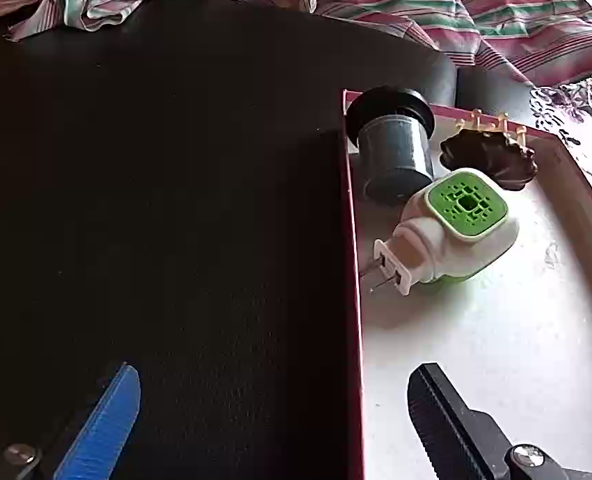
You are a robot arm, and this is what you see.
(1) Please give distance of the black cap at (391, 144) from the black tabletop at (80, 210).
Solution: ~19 cm.
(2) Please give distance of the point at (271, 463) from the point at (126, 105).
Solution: ~29 cm.
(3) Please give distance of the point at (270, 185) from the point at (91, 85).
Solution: ~21 cm.
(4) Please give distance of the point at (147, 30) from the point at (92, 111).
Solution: ~18 cm.
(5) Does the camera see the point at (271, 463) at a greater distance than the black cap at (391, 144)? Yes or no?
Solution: No.
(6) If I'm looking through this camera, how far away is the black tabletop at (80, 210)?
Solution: ~23 cm.
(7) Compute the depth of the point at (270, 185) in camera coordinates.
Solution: ~26 cm.
